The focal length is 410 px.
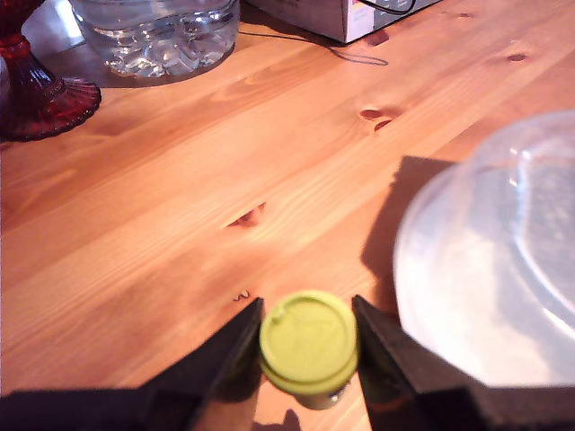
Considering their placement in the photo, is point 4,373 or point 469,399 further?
point 4,373

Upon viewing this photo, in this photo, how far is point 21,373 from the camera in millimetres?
199

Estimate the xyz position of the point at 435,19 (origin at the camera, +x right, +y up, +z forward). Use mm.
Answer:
(151, 223, 446)

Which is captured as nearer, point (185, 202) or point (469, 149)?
point (185, 202)

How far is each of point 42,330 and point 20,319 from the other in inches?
0.67

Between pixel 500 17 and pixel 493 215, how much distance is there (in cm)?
31.8

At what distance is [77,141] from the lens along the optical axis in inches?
12.81

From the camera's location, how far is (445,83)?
0.36 m

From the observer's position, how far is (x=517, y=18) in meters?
0.44

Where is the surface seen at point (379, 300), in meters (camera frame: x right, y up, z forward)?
(0.044, -0.041, 0.218)

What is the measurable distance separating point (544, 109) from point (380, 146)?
0.14m

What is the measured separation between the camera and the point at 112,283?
233 millimetres

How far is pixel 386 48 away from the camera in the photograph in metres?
0.41

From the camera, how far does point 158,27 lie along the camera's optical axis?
345 millimetres

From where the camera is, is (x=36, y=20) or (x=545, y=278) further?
(x=36, y=20)

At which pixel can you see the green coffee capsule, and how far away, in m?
(310, 345), 0.108 m

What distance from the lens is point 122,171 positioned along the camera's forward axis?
0.30 metres

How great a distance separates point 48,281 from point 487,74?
1.242 feet
